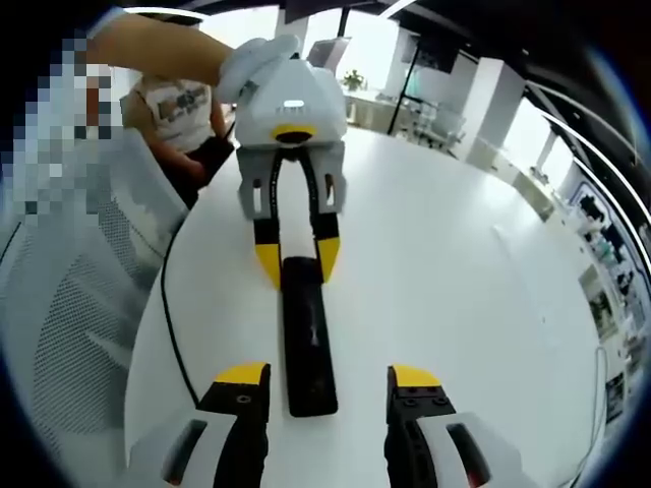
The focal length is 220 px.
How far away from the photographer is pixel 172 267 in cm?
20.3

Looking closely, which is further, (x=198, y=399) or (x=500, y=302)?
(x=500, y=302)

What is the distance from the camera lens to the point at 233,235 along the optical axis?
248 millimetres

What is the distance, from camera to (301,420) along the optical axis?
5.58 inches

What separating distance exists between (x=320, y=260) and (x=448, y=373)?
7.17 inches

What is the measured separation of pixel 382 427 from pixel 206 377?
163 mm

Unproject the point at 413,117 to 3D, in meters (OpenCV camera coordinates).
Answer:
(0.817, -1.340, 1.604)

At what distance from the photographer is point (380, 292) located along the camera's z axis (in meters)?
0.231

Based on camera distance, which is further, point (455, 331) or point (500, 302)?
point (500, 302)

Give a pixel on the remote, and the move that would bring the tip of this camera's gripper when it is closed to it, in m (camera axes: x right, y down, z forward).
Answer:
(306,340), offset (-0.028, 0.012, 0.041)

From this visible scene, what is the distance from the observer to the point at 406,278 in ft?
0.815

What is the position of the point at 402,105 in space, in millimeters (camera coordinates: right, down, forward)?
(678, -1389, 1501)

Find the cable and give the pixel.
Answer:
(172,337)

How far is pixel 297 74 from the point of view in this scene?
8.9cm

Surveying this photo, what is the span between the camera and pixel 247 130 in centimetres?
10.8

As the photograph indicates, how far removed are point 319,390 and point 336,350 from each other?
0.049 meters

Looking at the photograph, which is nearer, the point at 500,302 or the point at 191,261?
the point at 191,261

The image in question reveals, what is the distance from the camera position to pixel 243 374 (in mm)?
86

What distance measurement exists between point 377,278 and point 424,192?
26.2 cm
